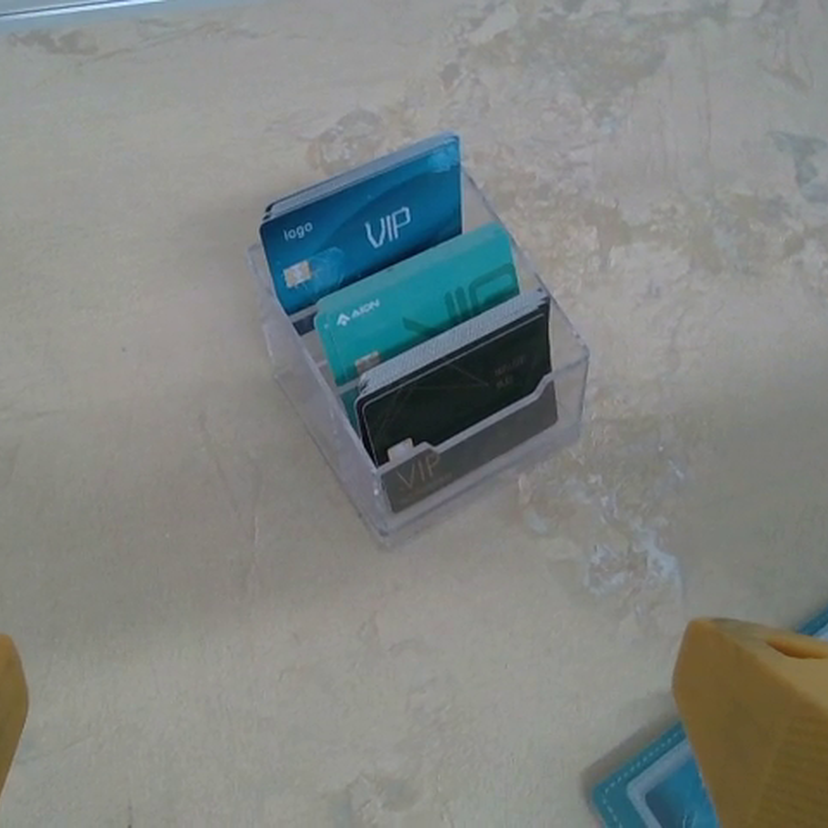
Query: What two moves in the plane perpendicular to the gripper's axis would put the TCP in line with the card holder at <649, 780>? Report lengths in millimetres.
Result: 111 mm to the right / 152 mm down
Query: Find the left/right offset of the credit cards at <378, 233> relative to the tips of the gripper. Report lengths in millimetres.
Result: 15 mm to the right
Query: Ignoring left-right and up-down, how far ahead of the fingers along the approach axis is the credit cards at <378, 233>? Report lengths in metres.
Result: 0.207 m
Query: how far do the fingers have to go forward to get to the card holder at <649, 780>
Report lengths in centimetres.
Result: 8.8 cm
